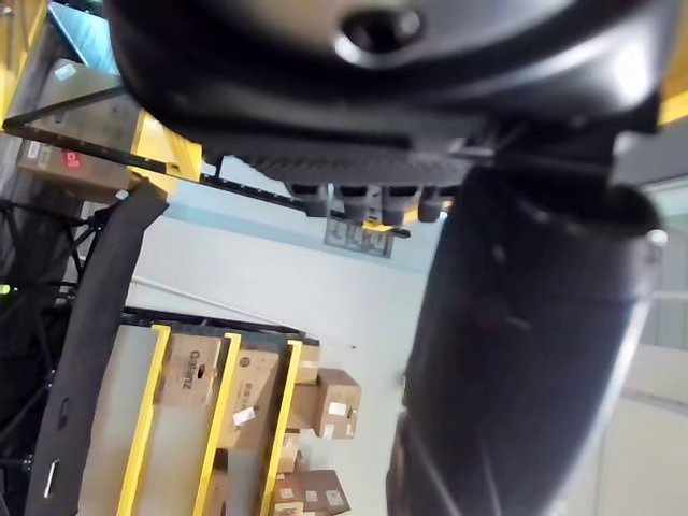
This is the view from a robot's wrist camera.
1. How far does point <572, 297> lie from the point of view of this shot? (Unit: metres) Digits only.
0.048
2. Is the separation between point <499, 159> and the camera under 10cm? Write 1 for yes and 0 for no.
1
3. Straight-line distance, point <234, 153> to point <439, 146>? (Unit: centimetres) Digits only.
3.8
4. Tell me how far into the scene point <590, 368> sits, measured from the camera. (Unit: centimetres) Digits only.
4.8
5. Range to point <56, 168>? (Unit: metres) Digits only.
1.325
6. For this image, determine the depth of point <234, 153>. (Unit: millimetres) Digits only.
61
